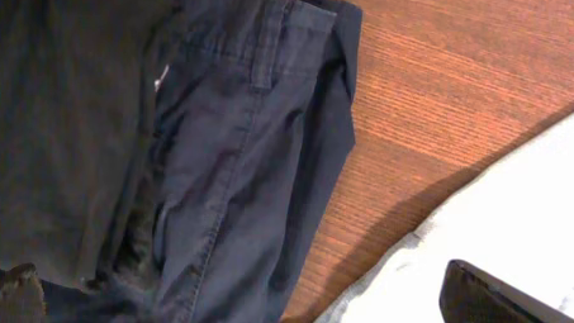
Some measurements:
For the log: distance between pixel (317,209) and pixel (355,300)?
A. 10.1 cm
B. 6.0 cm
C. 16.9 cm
B
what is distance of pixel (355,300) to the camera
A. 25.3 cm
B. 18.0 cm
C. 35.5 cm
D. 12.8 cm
A
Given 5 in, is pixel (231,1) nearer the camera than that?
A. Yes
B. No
B
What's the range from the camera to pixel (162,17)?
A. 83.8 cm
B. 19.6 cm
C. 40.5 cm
B
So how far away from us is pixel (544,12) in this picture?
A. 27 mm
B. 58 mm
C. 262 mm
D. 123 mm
C
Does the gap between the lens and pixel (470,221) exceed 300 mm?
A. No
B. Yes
A
